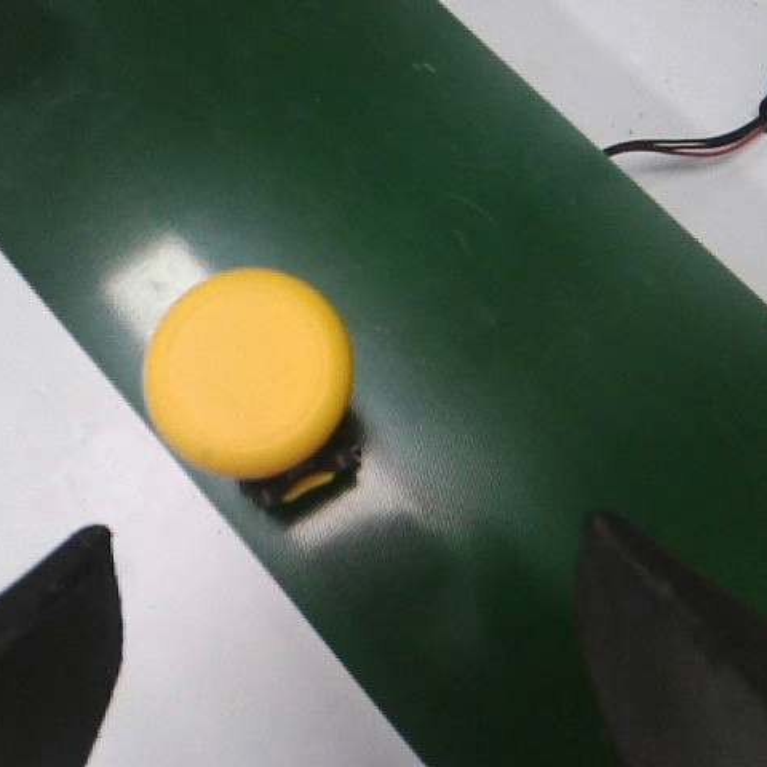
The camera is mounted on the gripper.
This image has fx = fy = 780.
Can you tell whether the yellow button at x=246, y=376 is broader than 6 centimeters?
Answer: No.
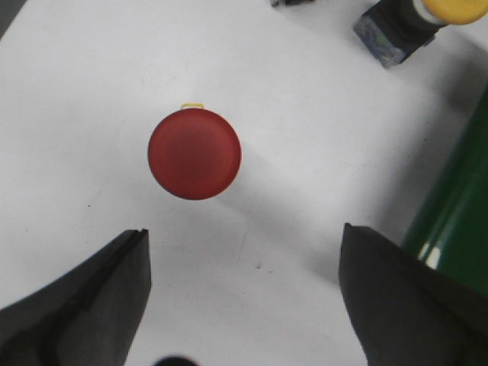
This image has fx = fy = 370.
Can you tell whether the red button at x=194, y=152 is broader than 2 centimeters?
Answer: Yes.
